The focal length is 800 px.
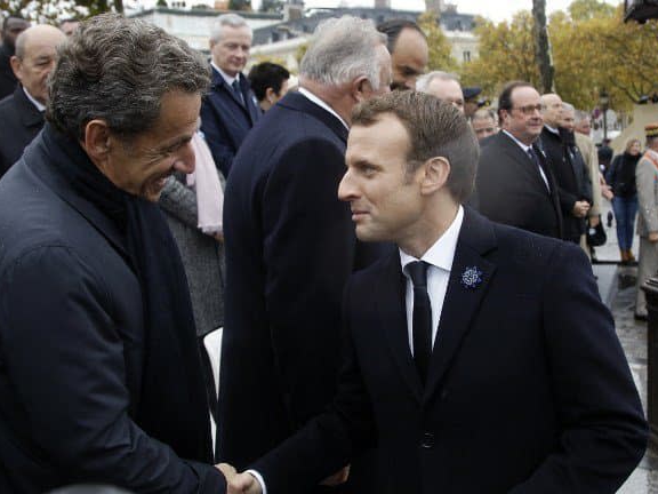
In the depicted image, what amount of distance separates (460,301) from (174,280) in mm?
750

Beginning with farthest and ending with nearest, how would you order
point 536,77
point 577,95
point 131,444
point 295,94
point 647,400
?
point 577,95, point 536,77, point 647,400, point 295,94, point 131,444

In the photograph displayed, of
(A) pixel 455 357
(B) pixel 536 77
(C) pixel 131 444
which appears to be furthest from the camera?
(B) pixel 536 77

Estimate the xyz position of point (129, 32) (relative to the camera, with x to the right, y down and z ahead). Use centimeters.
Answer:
(-46, -49, 181)

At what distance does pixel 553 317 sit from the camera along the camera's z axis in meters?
2.03

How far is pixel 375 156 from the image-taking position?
7.38 ft

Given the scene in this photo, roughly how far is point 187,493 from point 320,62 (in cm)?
178

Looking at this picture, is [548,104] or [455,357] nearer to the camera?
[455,357]

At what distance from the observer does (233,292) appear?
117 inches

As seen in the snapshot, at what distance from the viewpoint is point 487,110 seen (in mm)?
9682

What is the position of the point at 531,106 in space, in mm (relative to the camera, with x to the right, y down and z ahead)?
(1632, -1129, 6543)

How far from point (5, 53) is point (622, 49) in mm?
37753

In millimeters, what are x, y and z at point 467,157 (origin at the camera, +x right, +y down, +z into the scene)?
(392, -254, 2285)

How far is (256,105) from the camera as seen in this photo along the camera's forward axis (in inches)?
233

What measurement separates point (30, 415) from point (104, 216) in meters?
0.49

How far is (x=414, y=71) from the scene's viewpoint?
4.84m

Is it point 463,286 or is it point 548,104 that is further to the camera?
point 548,104

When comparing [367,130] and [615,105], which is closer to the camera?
[367,130]

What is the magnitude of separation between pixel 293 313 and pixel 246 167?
1.95 ft

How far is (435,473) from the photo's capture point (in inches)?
83.5

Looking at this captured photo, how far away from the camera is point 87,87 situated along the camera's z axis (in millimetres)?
1810

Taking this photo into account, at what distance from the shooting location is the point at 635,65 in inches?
1531

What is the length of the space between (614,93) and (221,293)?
45.5 metres
